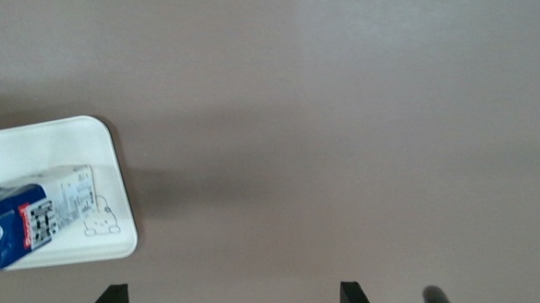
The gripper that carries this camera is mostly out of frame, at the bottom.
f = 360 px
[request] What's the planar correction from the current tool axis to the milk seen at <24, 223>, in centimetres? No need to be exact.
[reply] left: 24 centimetres and down: 4 centimetres
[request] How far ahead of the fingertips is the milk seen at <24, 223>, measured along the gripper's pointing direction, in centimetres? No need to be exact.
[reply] 22 centimetres
